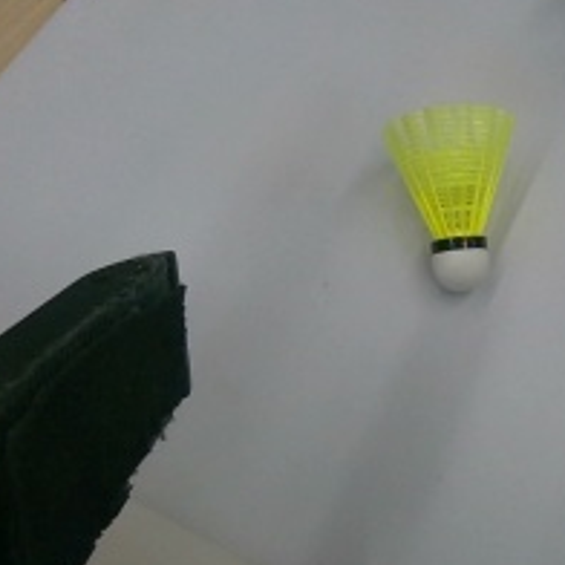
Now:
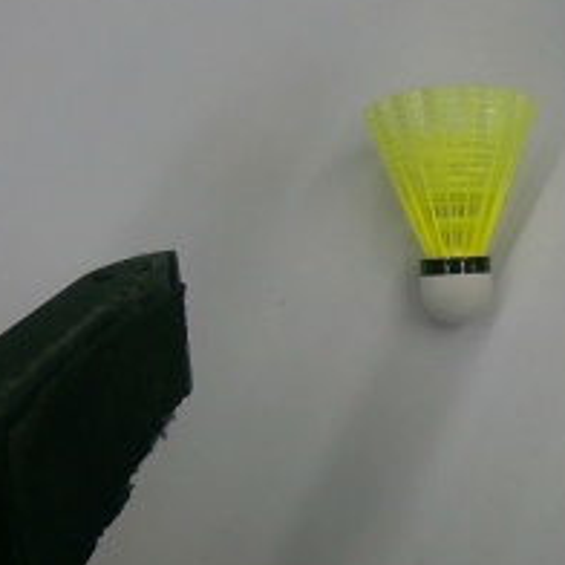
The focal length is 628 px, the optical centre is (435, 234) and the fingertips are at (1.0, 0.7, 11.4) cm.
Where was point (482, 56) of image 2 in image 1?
[477, 85]
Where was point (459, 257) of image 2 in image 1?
[461, 237]
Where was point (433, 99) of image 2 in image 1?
[432, 115]
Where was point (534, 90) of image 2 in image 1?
[518, 109]
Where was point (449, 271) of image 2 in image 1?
[453, 248]
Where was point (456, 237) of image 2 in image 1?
[457, 221]
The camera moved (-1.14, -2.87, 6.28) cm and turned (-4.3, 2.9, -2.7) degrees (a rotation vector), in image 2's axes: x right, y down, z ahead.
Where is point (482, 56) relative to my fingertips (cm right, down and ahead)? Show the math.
Match in image 1: (477, 85)
Lens distortion: small
Without the rotation = (477, 85) rotated by (4.3, -2.9, 2.7) degrees = (454, 36)
Parallax in x = 454 − 482 = -28 px
Pixels from centre = 454 − 435 = 19 px
Depth = (focal length × move right − pixels from centre × move ahead) ÷ parallax = (628 × (-1.14) − 19 × 6.28) ÷ (-28) = (-715.92 − 119.32) ÷ (-28) = -835.24 ÷ (-28) = 29.8 cm
Right of the camera = (x − centre x) × depth ÷ focal length = (482 − 435) × 29.8 ÷ 628 = 2.2 cm
Down from the camera = (y − centre y) × depth ÷ focal length = (56 − 234) × 29.8 ÷ 628 = -8.4 cm
Offset = (right, down, depth) − fingertips = (2.2, -8.4, 29.8) − (1.0, 0.7, 11.4) = (1.2, -9.1, 18.4) cm
Between the fingers? no
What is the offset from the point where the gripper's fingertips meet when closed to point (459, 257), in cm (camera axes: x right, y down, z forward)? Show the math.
Match in image 1: (461, 237)
Lens distortion: small
Without the rotation = (461, 237) rotated by (4.3, -2.9, 2.7) degrees = (430, 190)
Parallax in y = 190 − 257 = -67 px
Pixels from centre = 190 − 234 = -44 px
Depth = (focal length × move down − pixels from centre × move ahead) ÷ parallax = (628 × (-2.87) − (-44) × 6.28) ÷ (-67) = (-1802.36 − (-276.32)) ÷ (-67) = -1526.04 ÷ (-67) = 22.8 cm
Right of the camera = (x − centre x) × depth ÷ focal length = (459 − 435) × 22.8 ÷ 628 = 0.9 cm
Down from the camera = (y − centre y) × depth ÷ focal length = (257 − 234) × 22.8 ÷ 628 = 0.8 cm
Offset = (right, down, depth) − fingertips = (0.9, 0.8, 22.8) − (1.0, 0.7, 11.4) = (-0.1, 0.1, 11.4) cm
Between the fingers? no
